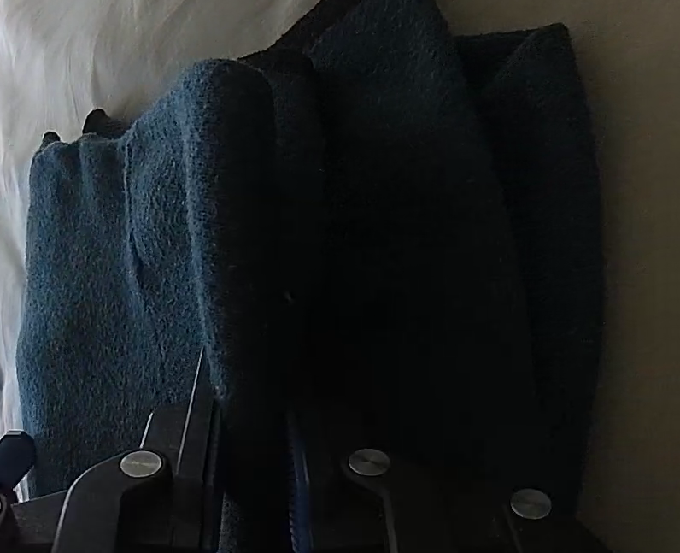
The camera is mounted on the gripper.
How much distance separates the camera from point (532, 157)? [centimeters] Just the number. 13.8
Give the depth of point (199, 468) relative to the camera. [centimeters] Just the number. 8.3
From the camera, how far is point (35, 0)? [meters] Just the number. 0.535
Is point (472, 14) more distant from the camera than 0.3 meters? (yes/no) no
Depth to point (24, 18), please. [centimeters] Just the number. 56.2
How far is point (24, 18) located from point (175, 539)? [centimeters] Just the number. 73.9
